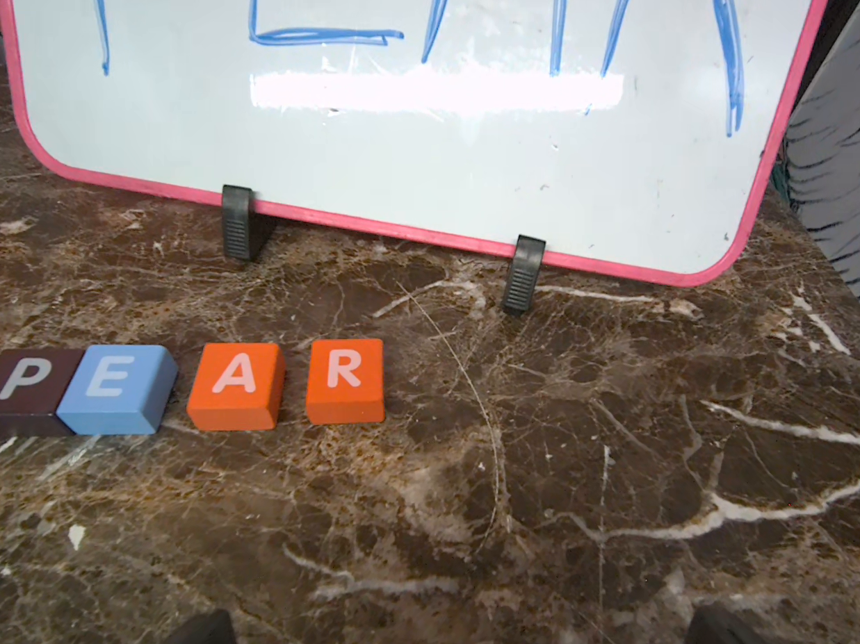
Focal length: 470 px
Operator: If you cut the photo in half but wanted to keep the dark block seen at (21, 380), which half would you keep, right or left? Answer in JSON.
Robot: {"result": "left"}
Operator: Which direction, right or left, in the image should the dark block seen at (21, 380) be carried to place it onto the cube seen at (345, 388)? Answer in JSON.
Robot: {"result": "right"}
